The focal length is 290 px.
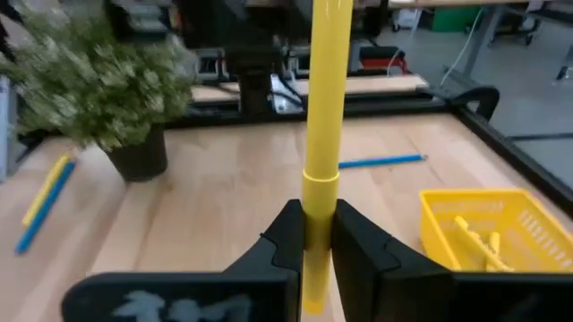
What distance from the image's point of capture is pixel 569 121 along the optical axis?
2242 mm

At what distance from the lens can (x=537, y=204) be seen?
0.284 m

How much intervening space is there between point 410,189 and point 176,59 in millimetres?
330

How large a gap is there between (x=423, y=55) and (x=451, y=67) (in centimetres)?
50.2

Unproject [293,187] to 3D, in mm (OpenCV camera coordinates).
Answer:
(7, 35, 388)

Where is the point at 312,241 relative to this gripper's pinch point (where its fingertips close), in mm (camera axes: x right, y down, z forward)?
(-2, 9, -10)

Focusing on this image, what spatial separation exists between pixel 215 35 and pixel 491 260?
310 mm

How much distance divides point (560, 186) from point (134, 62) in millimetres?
520

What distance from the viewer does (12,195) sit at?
38.1 centimetres

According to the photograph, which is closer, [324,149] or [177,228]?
[324,149]

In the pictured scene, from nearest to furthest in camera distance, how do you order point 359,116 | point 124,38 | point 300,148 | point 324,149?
1. point 324,149
2. point 124,38
3. point 300,148
4. point 359,116

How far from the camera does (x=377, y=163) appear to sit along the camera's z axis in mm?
424

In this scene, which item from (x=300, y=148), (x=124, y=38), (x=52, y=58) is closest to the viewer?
(x=124, y=38)

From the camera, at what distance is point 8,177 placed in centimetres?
41.1

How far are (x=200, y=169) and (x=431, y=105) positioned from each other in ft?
1.403

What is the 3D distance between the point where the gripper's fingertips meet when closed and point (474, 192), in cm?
26.1

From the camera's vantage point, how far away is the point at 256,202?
0.367 meters

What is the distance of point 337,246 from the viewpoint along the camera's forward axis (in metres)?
0.089

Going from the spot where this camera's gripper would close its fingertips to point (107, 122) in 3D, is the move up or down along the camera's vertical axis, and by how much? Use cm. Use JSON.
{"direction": "up", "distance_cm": 5.7}

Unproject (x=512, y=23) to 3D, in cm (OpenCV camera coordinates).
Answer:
(320.4, -196.9, 406.4)

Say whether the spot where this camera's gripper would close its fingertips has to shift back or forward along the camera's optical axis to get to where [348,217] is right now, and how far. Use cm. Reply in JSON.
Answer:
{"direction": "back", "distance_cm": 2.2}

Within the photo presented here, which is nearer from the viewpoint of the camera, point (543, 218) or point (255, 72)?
point (543, 218)

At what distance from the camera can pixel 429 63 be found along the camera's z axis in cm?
311.5

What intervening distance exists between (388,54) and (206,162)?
259.2 cm

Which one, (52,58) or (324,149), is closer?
(324,149)

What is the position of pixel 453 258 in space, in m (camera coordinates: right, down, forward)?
(0.139, 0.082, 0.240)

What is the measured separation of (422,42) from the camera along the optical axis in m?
3.788
